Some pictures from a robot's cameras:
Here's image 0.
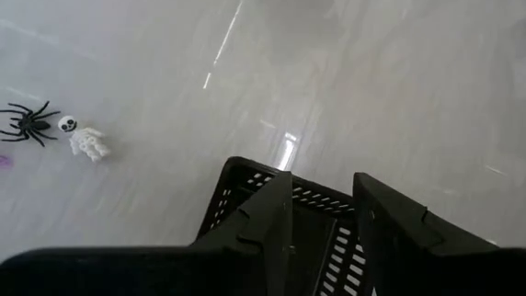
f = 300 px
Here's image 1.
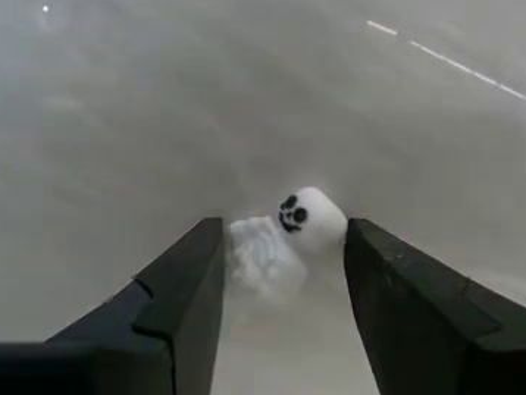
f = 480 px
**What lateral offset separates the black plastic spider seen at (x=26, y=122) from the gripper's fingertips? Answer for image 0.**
Something like 18.8 cm to the left.

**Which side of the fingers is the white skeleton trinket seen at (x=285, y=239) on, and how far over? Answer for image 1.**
Something like 0.3 cm to the left.

